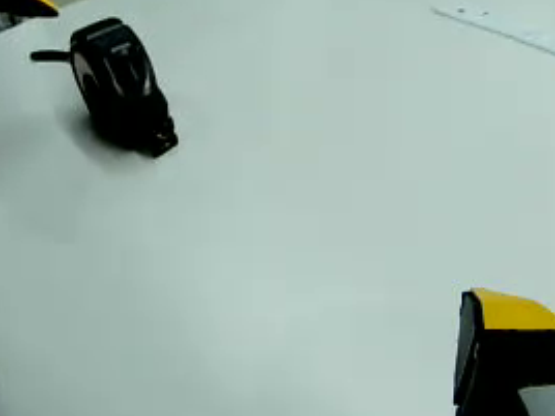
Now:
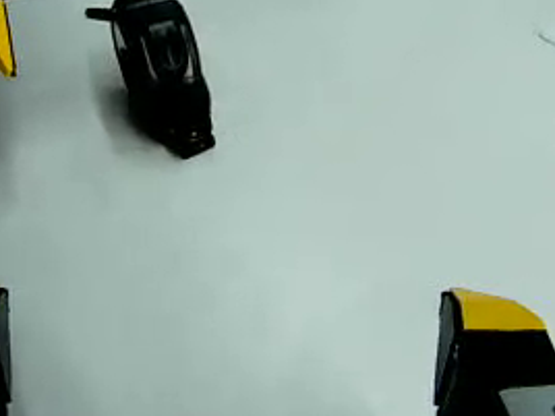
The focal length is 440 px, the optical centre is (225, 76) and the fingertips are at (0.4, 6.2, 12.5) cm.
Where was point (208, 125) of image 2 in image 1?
[170, 126]
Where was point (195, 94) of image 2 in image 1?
[154, 103]
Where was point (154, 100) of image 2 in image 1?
[119, 113]
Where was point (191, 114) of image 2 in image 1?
[154, 121]
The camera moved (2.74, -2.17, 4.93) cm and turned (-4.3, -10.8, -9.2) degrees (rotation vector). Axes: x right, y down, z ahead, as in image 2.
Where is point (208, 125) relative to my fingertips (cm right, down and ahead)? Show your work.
Match in image 1: (170, 126)
Lens distortion: small
With the camera's turn undone = (170, 126) rotated by (4.3, 10.8, 9.2) degrees = (248, 90)
Disparity in x = 248 - 208 = 40 px
Pixels from centre = 248 - 225 = 23 px
Depth = (focal length * move right - pixels from centre * move ahead) / disparity = (440 * 2.74 - 23 * 4.93) / 40 = (1205.6 - 113.39) / 40 = 1092.21 / 40 = 27.3 cm
Right of the camera = (x - centre x) * depth / focal length = (208 - 225) * 27.3 / 440 = -1.1 cm
Down from the camera = (y - centre y) * depth / focal length = (125 - 76) * 27.3 / 440 = 3.0 cm
From the fingertips = (right, down, depth) - fingertips = (-1.1, 3.0, 27.3) - (0.4, 6.2, 12.5) = (-1.5, -3.2, 14.8) cm
Between the fingers? no
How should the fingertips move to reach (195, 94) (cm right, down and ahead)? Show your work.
Match in image 1: (154, 103)
Lens distortion: small
With the camera's turn undone = (154, 103) rotated by (4.3, 10.8, 9.2) degrees = (237, 65)
Disparity in x = 237 - 195 = 42 px
Pixels from centre = 237 - 225 = 12 px
Depth = (focal length * move right - pixels from centre * move ahead) / disparity = (440 * 2.74 - 12 * 4.93) / 42 = (1205.6 - 59.16) / 42 = 1146.44 / 42 = 27.3 cm
Right of the camera = (x - centre x) * depth / focal length = (195 - 225) * 27.3 / 440 = -1.9 cm
Down from the camera = (y - centre y) * depth / focal length = (94 - 76) * 27.3 / 440 = 1.1 cm
From the fingertips = (right, down, depth) - fingertips = (-1.9, 1.1, 27.3) - (0.4, 6.2, 12.5) = (-2.3, -5.1, 14.8) cm
Between the fingers? no
